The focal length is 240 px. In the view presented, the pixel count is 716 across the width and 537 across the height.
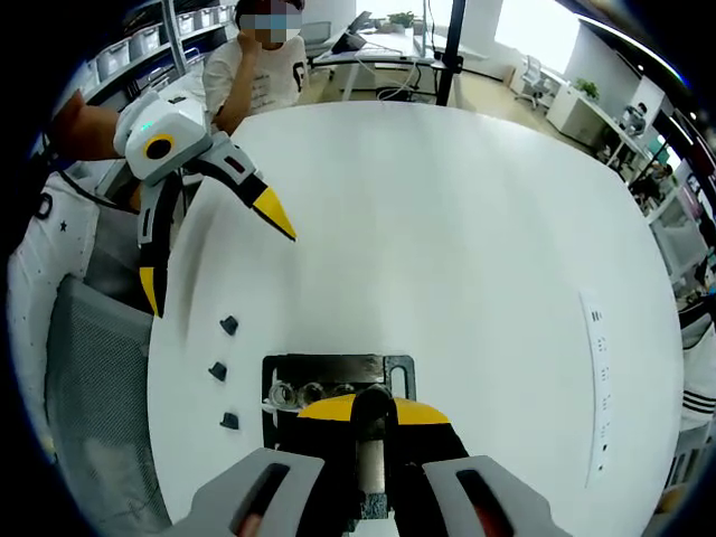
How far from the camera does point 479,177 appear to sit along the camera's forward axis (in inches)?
12.00

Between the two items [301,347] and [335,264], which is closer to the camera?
[301,347]

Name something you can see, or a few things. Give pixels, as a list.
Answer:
- dark stopper (375, 406)

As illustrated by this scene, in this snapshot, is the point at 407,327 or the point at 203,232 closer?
the point at 407,327

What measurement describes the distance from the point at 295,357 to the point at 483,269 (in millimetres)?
211

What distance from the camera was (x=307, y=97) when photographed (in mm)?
1880

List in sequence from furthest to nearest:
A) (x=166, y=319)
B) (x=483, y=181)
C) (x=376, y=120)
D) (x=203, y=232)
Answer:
(x=376, y=120)
(x=483, y=181)
(x=203, y=232)
(x=166, y=319)

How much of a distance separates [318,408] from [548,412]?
0.833 ft

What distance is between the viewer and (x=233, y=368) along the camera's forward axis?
0.20 metres

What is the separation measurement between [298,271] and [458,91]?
10.588ft

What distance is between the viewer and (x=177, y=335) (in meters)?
0.21

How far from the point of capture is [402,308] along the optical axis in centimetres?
22.5

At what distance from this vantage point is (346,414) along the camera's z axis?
0.280 feet

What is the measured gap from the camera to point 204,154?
0.14 m

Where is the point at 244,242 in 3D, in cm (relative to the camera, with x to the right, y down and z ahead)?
(-14.8, -5.0, 25.5)

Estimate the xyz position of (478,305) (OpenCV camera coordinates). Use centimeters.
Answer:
(11.4, 2.3, 22.6)

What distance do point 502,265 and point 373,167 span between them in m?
0.21

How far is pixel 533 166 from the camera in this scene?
0.33 m
